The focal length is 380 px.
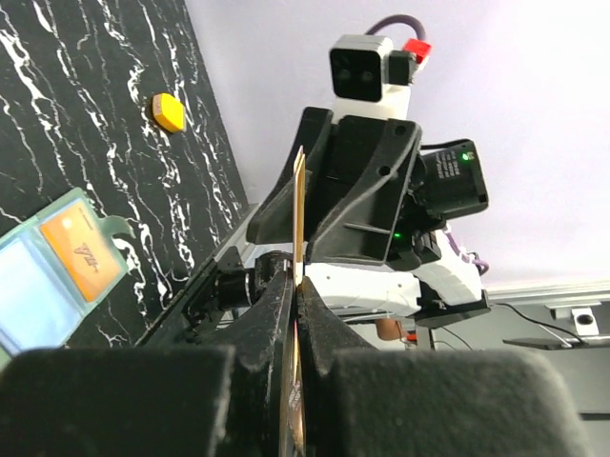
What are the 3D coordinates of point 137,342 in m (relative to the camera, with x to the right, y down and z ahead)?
(-0.181, 0.126, 0.420)

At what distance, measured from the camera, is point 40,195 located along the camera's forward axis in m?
0.33

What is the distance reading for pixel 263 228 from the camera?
22.3 cm

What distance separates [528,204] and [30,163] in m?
0.80

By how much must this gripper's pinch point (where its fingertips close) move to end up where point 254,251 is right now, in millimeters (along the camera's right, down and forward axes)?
(-89, 24, 623)

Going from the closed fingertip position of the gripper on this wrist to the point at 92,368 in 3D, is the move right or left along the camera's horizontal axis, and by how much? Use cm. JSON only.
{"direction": "left", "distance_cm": 1.6}

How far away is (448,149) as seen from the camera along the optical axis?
1.056ft

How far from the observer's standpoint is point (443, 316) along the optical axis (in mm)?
565

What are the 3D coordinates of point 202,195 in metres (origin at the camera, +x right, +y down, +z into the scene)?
(-0.156, -0.058, 0.611)

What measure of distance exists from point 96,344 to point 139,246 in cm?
12.5

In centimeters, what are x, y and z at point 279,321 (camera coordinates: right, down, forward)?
(-0.5, 2.2, 9.2)

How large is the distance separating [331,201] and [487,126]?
54.2 centimetres

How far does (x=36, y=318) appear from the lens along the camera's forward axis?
0.30m

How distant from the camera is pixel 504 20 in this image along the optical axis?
1.983 ft

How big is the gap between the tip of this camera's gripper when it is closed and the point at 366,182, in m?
0.11

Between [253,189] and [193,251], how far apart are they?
0.978 ft

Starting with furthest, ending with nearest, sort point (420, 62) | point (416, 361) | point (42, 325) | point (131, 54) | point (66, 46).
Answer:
1. point (131, 54)
2. point (66, 46)
3. point (42, 325)
4. point (420, 62)
5. point (416, 361)

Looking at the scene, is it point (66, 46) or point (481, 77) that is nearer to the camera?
point (66, 46)

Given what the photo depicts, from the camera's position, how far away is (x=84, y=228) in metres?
0.36

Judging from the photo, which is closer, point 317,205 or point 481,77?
point 317,205

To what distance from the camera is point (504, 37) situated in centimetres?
61.5

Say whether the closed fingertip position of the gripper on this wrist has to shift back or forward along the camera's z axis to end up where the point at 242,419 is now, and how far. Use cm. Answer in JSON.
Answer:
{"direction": "back", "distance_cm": 10.3}

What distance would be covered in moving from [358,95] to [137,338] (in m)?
0.35

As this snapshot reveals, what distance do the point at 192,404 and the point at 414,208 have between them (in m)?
0.35

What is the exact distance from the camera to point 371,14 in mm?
639

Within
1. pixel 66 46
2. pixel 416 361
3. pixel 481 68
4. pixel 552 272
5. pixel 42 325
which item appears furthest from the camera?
pixel 552 272
